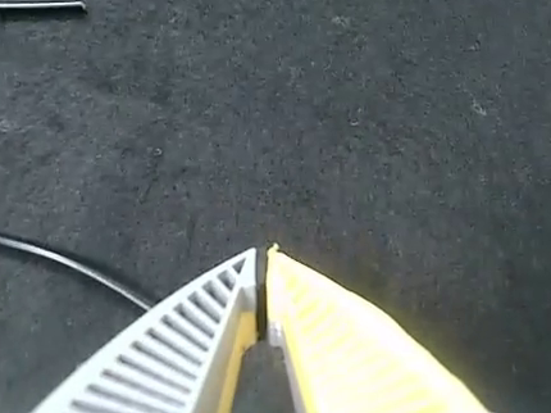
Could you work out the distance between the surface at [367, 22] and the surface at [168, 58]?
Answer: about 7.8 cm
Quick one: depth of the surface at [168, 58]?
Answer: about 20.9 cm
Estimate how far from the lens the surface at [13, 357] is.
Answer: about 16.6 cm
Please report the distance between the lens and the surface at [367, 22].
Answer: about 22.3 cm
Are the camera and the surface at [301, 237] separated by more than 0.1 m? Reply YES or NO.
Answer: YES
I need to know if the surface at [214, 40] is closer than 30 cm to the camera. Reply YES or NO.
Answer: YES
